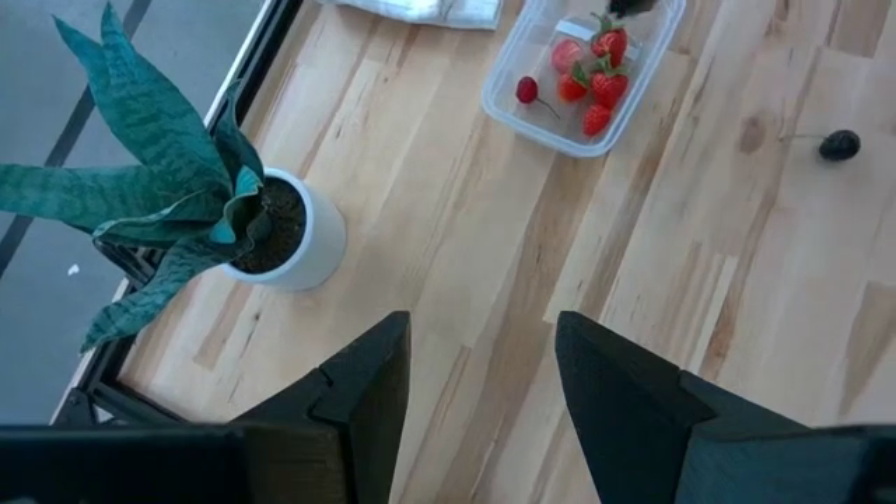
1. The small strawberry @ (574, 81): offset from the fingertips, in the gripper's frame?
Right 0.102 meters, up 0.064 meters and forward 0.351 meters
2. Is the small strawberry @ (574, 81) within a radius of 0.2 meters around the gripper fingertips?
No
